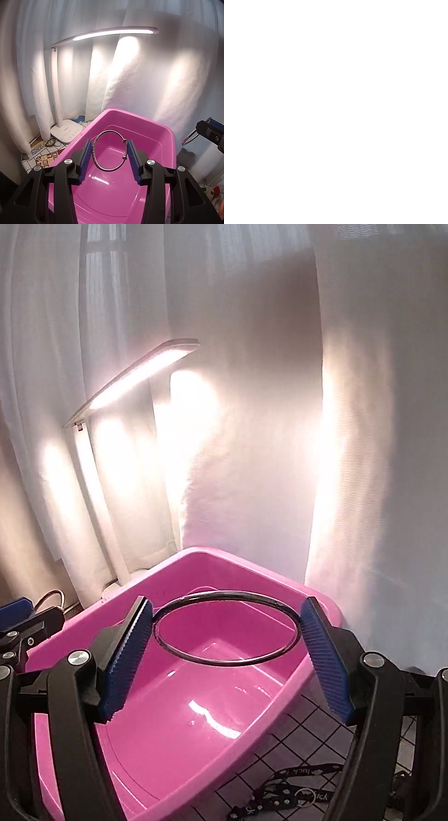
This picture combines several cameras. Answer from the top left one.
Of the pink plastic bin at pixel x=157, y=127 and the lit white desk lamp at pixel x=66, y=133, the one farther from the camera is the lit white desk lamp.
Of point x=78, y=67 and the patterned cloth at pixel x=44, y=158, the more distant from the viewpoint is point x=78, y=67.
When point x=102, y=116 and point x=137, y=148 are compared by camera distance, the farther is point x=137, y=148.
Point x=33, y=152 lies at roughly 35 cm from the camera.
